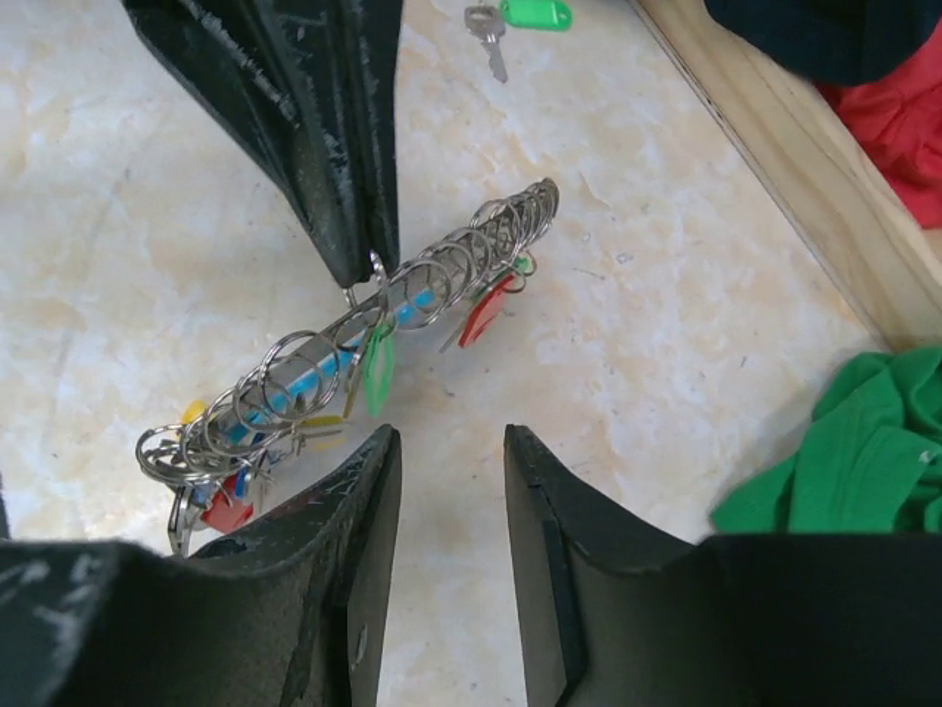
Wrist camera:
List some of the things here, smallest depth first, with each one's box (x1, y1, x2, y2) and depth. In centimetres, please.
1. key with red tag: [202, 474, 255, 535], 16.3 cm
2. green cloth: [711, 348, 942, 533], 26.7 cm
3. black cloth: [705, 0, 942, 87], 30.4 cm
4. wooden box: [636, 0, 942, 349], 33.1 cm
5. red cloth: [818, 24, 942, 228], 33.3 cm

